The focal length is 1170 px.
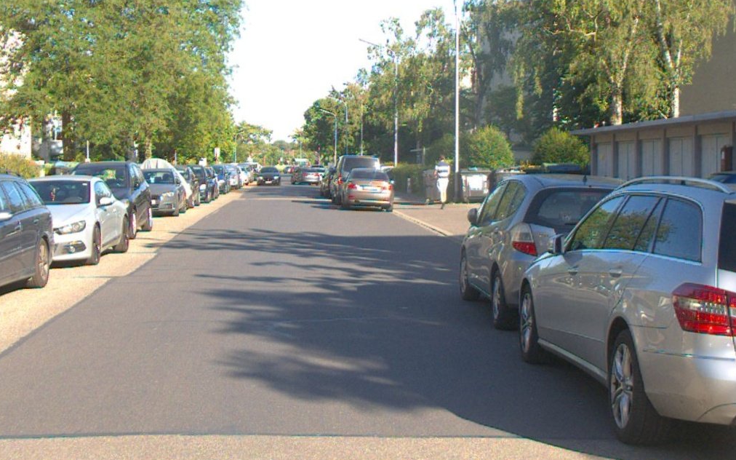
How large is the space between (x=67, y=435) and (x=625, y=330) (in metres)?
3.39

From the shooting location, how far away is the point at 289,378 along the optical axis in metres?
8.74

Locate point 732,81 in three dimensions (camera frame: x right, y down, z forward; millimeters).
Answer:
(16791, -6552, 54789)

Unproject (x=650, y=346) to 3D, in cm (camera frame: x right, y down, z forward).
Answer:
(156, 61, 664)

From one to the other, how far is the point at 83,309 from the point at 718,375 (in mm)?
8370

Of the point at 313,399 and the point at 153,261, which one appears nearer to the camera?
the point at 313,399

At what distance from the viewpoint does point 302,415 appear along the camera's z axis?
739 centimetres

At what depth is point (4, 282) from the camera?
13.1 m

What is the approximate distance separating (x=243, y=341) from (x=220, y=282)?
539cm

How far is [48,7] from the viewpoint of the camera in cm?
5803

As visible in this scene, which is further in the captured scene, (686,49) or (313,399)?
(686,49)

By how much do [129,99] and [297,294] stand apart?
4721cm

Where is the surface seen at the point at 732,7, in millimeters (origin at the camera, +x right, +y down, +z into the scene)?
(16779, -9789, 54660)

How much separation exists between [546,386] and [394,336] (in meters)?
2.55

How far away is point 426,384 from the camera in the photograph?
8580 millimetres

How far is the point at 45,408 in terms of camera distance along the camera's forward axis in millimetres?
7541

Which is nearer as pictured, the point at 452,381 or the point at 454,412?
the point at 454,412

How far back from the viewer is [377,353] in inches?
390

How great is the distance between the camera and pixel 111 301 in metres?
13.6

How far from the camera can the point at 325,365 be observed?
30.7 ft

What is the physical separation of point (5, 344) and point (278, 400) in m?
3.74

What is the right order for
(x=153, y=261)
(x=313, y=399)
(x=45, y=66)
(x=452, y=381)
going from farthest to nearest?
(x=45, y=66) → (x=153, y=261) → (x=452, y=381) → (x=313, y=399)

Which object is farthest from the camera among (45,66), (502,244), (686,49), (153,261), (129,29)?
(129,29)
